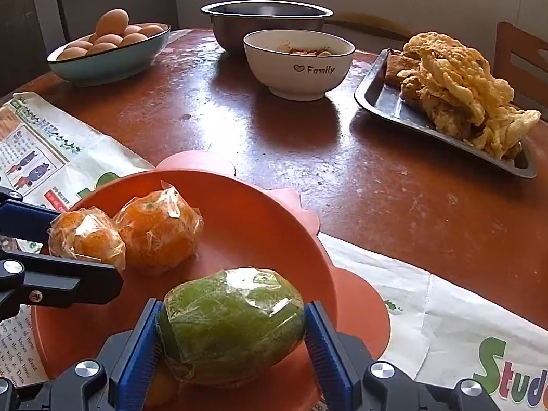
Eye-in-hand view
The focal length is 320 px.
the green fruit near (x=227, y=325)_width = 5.0 cm.
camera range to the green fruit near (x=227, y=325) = 9.6 cm.
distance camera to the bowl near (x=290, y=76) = 26.5 cm.
